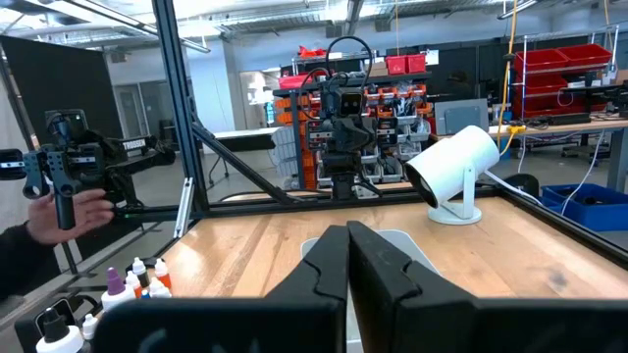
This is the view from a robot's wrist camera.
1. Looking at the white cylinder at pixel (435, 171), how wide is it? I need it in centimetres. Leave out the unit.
8.3
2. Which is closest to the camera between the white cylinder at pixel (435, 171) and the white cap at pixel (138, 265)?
white cap
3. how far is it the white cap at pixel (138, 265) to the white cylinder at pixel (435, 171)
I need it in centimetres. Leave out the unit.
53.2
